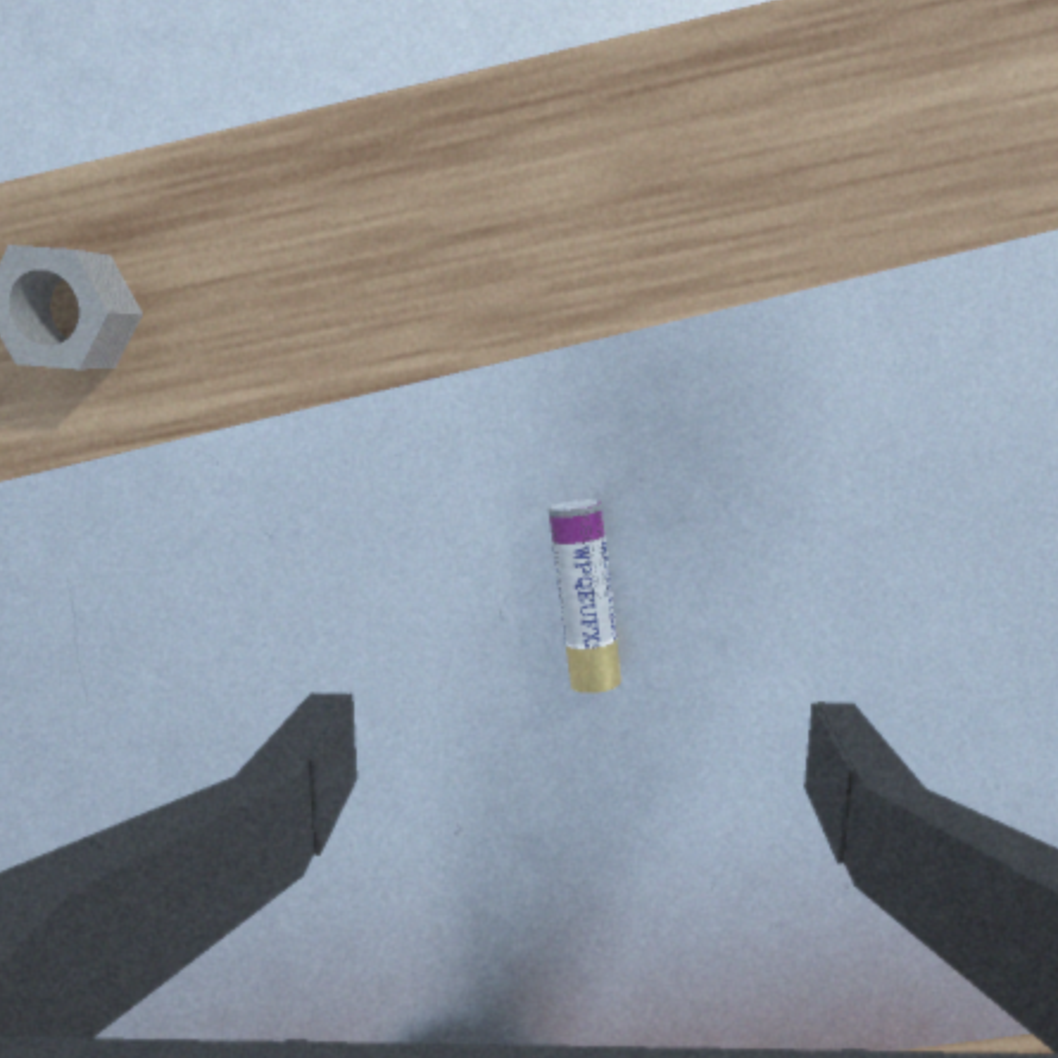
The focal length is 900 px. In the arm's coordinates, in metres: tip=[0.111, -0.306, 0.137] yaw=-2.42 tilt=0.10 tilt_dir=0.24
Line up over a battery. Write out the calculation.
Battery: pixel (586, 595)
Spot straight below the gripper: (637, 504)
Error right in the image: about -0.016 m
Error up in the image: about -0.029 m
Image right, in the arm's axes = (cos(yaw), sin(yaw)) = (cos(-2.42), sin(-2.42)) = (-0.751, -0.661)
Image up, in the arm's axes = (-sin(yaw), cos(yaw)) = (0.661, -0.751)
Move = error right * image right + error up * image up = -0.016 * (-0.751, -0.661) + (-0.029) * (0.661, -0.751) = (-0.007, 0.032) m
Target = tip + move = (0.111, -0.306) + (-0.007, 0.032) = (0.104, -0.274) m
Length of the move = sqrt((-0.007)^2 + 0.032^2) = 0.033 m
Already lined up (within 0.02 m)? 0.033 >= 0.02, so no
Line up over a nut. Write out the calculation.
Nut: pixel (32, 315)
Spot straight below the gripper: (637, 504)
Error right in the image: about -0.209 m
Error up in the image: about 0.060 m
Image right, in the arm's axes = (cos(yaw), sin(yaw)) = (cos(-2.42), sin(-2.42)) = (-0.751, -0.661)
Image up, in the arm's axes = (-sin(yaw), cos(yaw)) = (0.661, -0.751)
Move = error right * image right + error up * image up = -0.209 * (-0.751, -0.661) + 0.060 * (0.661, -0.751) = (0.197, 0.093) m
Target = tip + move = (0.111, -0.306) + (0.197, 0.093) = (0.308, -0.213) m
Length of the move = sqrt(0.197^2 + 0.093^2) = 0.218 m
Already lined up (within 0.02 m)? 0.218 >= 0.02, so no
